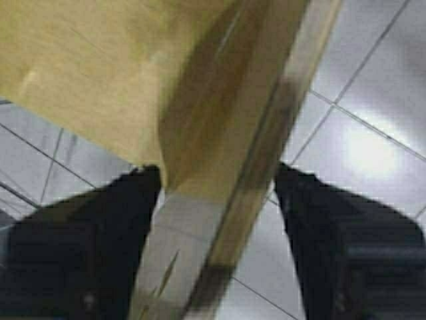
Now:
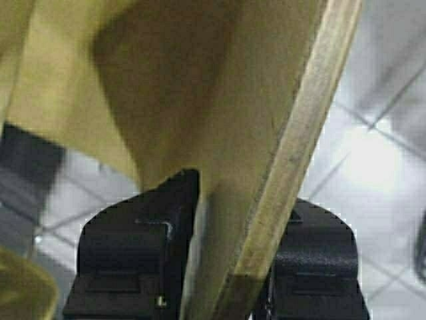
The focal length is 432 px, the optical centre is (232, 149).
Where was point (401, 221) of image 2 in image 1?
[343, 170]
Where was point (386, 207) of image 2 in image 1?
[326, 156]
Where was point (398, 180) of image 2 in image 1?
[333, 125]
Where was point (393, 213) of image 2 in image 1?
[333, 162]
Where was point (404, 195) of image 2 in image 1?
[341, 142]
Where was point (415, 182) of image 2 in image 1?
[350, 126]
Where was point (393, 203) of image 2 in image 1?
[332, 151]
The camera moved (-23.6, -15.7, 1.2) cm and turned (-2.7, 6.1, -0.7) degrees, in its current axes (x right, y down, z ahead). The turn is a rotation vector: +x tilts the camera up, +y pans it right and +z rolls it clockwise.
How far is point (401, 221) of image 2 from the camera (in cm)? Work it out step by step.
Same point in image 1: (343, 170)
Lens distortion: small
Corrected for the turn = (343, 170) rotated by (2.7, -6.1, 0.7) degrees = (295, 150)
Shift in x = 295 - 401 = -106 px
Pixels from centre = 295 - 232 = 63 px
Depth = (focal length * move right - pixels from centre * move ahead) / shift = (432 * (-23.6) - 63 * 1.2) / (-106) = (-10195.2 - 75.6) / (-106) = -10270.8 / (-106) = 96.9 cm
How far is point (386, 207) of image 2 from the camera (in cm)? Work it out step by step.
Same point in image 1: (326, 156)
Lens distortion: small
Corrected for the turn = (326, 156) rotated by (2.7, -6.1, 0.7) degrees = (279, 137)
Shift in x = 279 - 386 = -107 px
Pixels from centre = 279 - 232 = 47 px
Depth = (focal length * move right - pixels from centre * move ahead) / shift = (432 * (-23.6) - 47 * 1.2) / (-107) = (-10195.2 - 56.4) / (-107) = -10251.6 / (-107) = 95.8 cm
